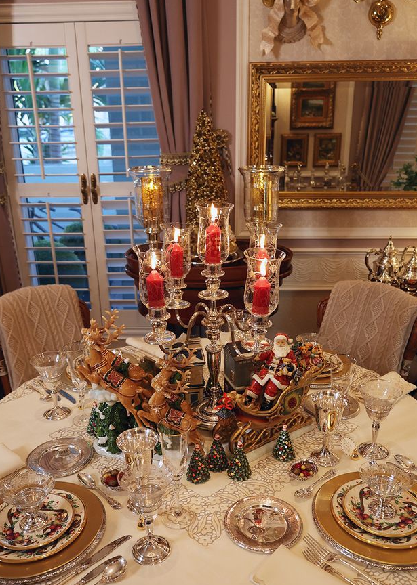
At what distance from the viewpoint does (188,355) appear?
1474mm

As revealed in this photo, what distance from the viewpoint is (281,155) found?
2.96 metres

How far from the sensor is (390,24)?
107 inches

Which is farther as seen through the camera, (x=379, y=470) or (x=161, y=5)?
(x=161, y=5)

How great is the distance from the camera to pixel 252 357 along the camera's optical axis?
1.49m

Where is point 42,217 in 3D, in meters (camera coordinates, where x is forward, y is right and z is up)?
(3.28, -1.05, 0.47)

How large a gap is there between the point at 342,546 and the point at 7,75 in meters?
2.98

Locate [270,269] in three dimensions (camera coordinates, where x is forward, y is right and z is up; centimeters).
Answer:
(137, 16, 6)

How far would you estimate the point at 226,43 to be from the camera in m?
2.82

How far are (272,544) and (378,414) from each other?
45 cm

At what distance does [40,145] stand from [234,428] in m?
2.39

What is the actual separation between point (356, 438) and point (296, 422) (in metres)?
0.17

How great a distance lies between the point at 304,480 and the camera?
4.20 feet

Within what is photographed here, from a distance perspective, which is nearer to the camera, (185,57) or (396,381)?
(396,381)

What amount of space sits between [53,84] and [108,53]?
15.0 inches

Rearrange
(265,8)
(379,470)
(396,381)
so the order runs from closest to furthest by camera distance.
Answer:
(379,470), (396,381), (265,8)

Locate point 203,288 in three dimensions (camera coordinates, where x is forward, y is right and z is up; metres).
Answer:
(2.48, -0.02, 0.02)

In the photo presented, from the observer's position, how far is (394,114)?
9.42 ft

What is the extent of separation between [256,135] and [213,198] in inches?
17.9

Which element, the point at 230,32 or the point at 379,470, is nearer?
the point at 379,470

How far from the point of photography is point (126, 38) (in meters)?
2.91

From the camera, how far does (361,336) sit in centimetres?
210

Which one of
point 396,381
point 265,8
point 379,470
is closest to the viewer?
point 379,470
